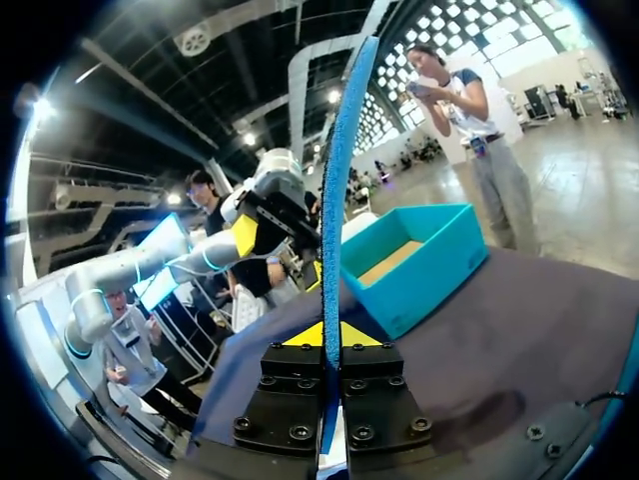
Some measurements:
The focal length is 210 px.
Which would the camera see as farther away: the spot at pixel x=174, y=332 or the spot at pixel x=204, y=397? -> The farther one is the spot at pixel x=174, y=332.
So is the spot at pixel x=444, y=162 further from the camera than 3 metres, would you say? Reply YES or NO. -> YES
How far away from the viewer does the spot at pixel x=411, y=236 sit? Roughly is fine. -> Roughly 0.7 metres.
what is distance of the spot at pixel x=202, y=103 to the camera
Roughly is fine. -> I'd say 3.7 metres.
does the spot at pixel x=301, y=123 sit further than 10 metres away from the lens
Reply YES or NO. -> NO
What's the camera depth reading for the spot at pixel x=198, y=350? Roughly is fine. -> That's 2.3 metres.
